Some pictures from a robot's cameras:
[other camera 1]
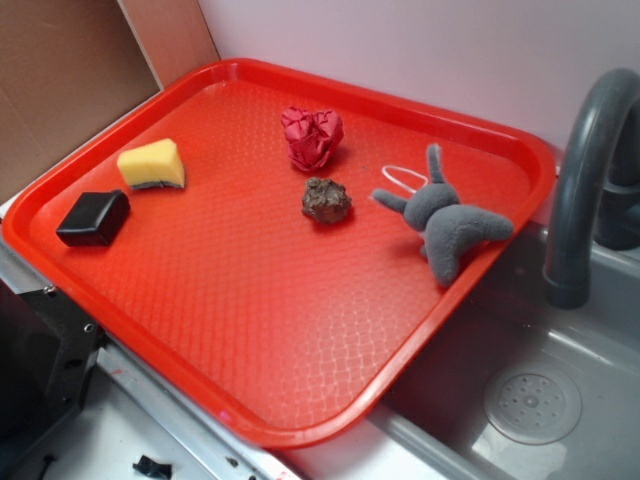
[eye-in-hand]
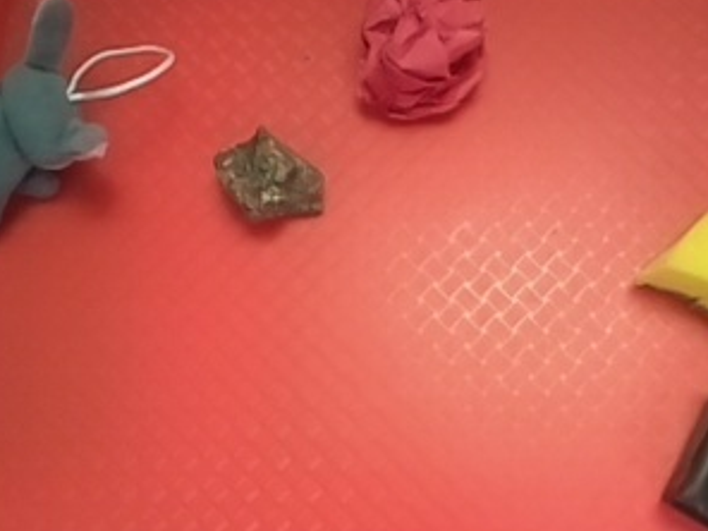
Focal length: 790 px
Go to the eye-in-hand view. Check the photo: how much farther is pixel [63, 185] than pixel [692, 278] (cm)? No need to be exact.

6

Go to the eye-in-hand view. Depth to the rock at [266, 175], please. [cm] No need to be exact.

28

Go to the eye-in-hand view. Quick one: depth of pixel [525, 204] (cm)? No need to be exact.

30

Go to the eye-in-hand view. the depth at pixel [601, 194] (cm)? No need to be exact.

30

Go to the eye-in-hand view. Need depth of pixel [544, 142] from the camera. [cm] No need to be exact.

31

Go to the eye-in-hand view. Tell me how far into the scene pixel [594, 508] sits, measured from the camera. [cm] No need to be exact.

27

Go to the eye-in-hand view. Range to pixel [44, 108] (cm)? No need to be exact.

30

